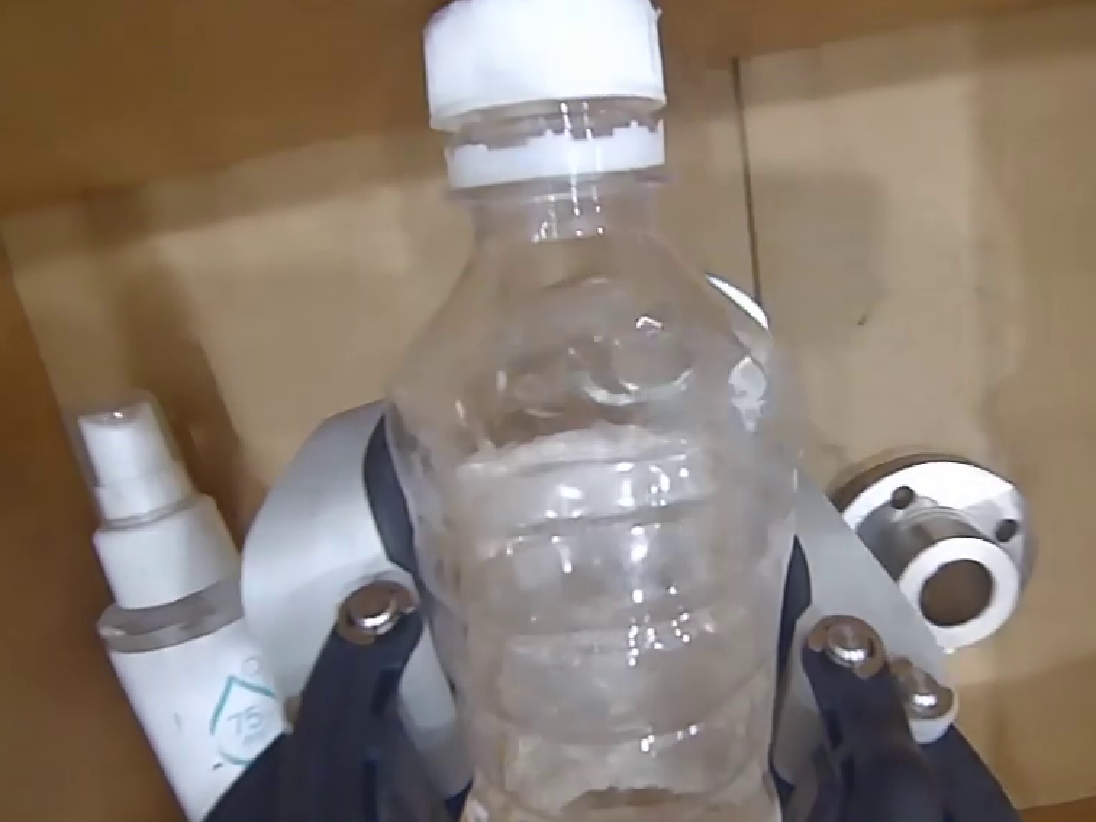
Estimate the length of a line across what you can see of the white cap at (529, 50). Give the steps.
Actual size: about 3.1 cm
Endpoints: (426, 64), (657, 35)
Size in pixels = sqrt((657 - 426)^2 + (64 - 35)^2) = 233 px
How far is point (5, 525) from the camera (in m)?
0.15
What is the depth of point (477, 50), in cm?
8.6
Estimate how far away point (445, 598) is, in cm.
9.3
